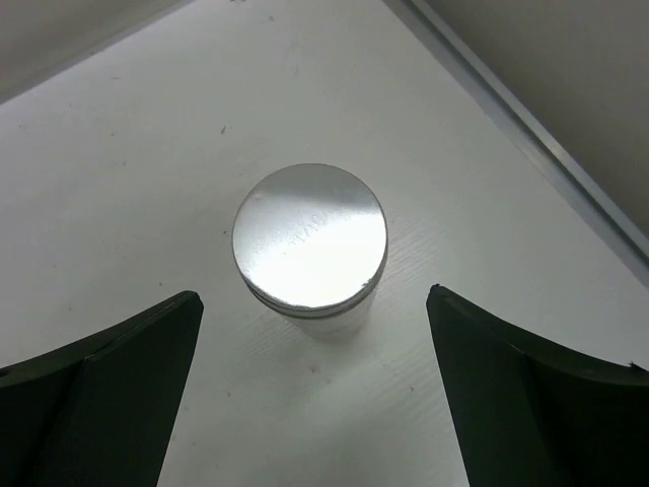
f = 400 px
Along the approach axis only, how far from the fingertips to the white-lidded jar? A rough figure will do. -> 17 mm along the approach axis.
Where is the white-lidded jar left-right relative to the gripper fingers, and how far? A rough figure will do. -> Best guess: 1 mm to the left.
